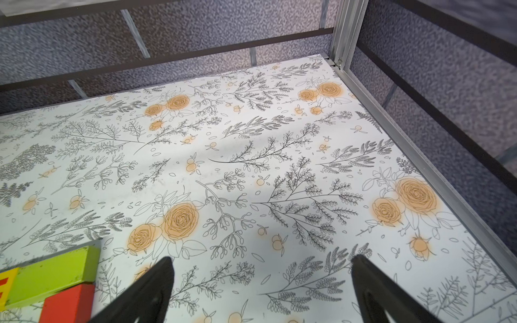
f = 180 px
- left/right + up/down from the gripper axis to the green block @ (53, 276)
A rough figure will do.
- 18 centimetres left, 7 centimetres down.
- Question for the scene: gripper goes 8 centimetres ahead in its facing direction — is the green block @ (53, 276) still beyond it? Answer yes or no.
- no
